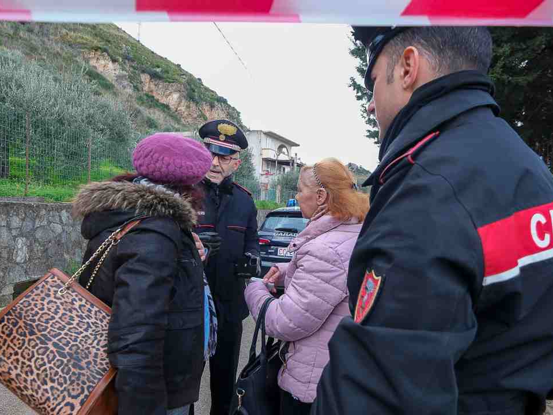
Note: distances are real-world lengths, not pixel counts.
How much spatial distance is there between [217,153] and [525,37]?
376 cm

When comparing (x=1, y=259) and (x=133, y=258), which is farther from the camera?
(x=1, y=259)

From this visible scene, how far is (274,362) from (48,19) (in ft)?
5.55

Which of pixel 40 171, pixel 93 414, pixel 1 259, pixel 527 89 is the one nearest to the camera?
pixel 93 414

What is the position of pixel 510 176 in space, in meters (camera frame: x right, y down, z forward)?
(0.45, -0.06, 0.77)

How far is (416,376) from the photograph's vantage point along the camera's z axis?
675 mm

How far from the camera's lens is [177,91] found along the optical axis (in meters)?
42.6

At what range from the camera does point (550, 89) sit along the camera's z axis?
4.55m

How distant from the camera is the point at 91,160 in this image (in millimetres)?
8174

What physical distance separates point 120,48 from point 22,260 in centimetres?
3961

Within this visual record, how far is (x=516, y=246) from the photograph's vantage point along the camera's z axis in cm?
75

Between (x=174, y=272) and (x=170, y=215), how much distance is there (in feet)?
0.83

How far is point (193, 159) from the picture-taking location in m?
1.94

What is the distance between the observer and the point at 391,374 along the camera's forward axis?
68cm

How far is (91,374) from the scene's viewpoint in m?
1.47

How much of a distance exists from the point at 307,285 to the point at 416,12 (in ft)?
3.67

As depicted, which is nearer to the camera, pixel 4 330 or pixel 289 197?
pixel 4 330

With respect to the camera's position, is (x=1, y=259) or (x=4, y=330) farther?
(x=1, y=259)

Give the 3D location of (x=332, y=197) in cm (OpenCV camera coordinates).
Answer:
(28, -5, 203)

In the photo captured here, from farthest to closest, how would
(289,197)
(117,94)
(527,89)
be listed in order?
(117,94)
(289,197)
(527,89)

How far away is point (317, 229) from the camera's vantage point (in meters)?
1.94

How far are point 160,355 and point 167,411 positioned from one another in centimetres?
37

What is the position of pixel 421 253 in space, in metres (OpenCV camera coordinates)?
(0.25, 0.08, 0.68)
